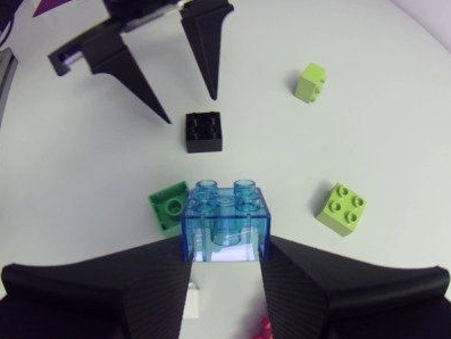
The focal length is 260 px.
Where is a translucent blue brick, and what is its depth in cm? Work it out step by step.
Pixel: (225, 221)
Edges: (181, 221), (269, 221)
Size in pixels = 269 - 181 = 88 px
Actual size ~ 3.2 cm
Distance = focal length * actual size / size in pixels = 260 * 3.2 / 88 = 9.5 cm
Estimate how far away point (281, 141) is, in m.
0.241
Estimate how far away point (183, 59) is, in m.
0.293
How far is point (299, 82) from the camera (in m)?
0.251
